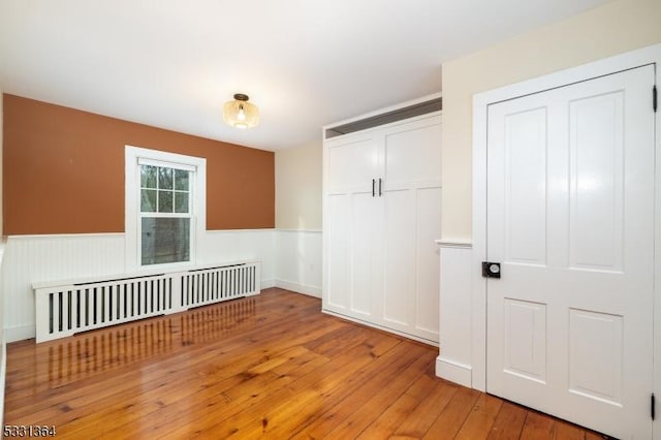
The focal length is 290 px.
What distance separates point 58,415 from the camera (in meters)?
1.82

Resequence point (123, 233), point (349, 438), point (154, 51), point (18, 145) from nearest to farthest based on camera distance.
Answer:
point (349, 438) < point (154, 51) < point (18, 145) < point (123, 233)

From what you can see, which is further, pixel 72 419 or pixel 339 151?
pixel 339 151

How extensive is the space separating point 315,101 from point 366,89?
0.57m

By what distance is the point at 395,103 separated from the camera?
10.3ft

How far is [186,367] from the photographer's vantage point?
2.44 meters

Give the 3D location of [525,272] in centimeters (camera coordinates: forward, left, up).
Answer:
(193, -129, -35)

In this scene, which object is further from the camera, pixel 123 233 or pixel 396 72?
pixel 123 233

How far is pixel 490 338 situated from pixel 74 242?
13.7 ft

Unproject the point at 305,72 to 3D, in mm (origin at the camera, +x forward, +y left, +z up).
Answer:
(2439, 212, 1234)

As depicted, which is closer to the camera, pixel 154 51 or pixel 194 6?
pixel 194 6

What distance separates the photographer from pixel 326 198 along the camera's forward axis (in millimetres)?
3791

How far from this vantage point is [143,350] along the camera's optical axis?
2.73 m

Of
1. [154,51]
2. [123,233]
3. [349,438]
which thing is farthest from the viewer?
[123,233]

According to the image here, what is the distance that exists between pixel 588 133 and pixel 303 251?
12.6 ft

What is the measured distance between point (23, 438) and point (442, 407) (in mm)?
2473

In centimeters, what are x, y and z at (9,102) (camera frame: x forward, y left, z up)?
(285, 314, 115)

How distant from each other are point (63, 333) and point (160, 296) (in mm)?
941

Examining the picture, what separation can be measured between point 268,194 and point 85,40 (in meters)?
3.32

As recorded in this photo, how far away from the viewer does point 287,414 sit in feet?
6.06

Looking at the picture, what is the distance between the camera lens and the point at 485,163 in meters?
2.07

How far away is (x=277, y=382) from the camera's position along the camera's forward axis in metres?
2.21

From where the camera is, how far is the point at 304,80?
2.57 meters
